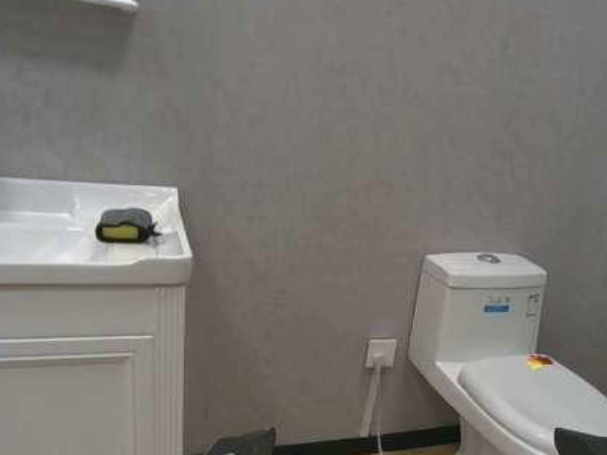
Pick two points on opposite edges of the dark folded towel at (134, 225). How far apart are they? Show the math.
True span ~ 10.7 cm
Edges: (97, 225), (155, 225)
Span in pixels = 155 - 97 = 58 px
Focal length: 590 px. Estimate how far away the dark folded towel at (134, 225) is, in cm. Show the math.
Distance = focal length * true span / span in pixels = 590 * 10.7 / 58 = 108.8 cm
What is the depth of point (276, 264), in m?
1.557
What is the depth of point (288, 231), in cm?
153.6
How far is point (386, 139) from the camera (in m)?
1.545
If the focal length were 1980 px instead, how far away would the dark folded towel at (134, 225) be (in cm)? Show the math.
Distance = focal length * true span / span in pixels = 1980 * 10.7 / 58 = 365.3 cm
